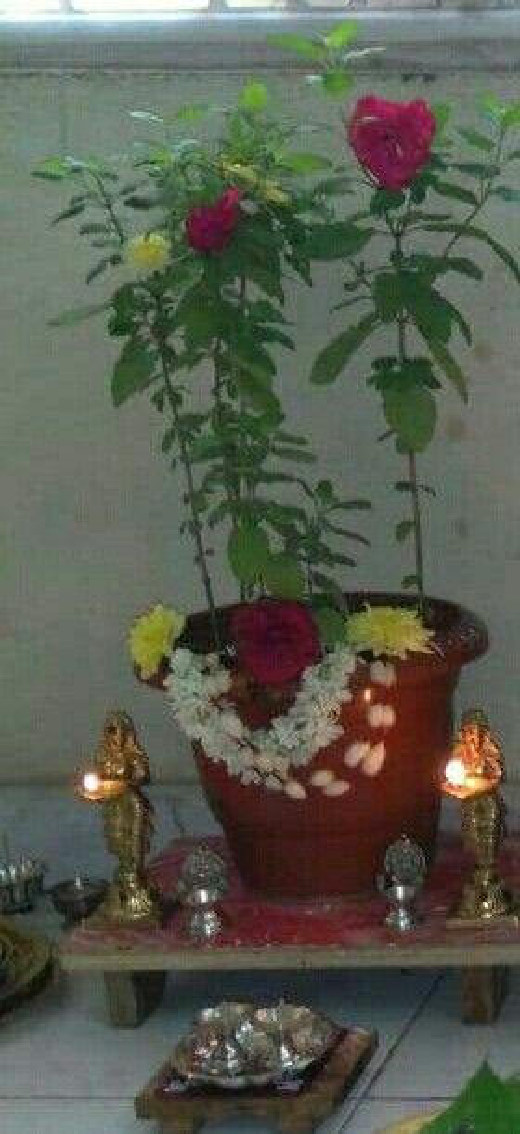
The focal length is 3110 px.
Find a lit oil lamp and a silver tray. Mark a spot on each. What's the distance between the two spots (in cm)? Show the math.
Lit oil lamp: at (480, 820), depth ≈ 248.6 cm
Silver tray: at (251, 1045), depth ≈ 233.5 cm
Difference across the image ≈ 24.0 cm
Depth difference = 248.6 - 233.5 = 15.1 cm
Distance = √(difference across the image² + depth difference²) = √(24.0² + 15.1²) = 28.4 cm
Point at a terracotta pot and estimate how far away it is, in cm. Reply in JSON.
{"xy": [370, 802], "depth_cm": 253.1}
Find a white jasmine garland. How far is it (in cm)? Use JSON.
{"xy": [259, 744], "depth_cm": 250.2}
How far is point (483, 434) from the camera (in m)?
2.813
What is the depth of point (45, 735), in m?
2.912
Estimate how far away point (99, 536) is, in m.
2.879
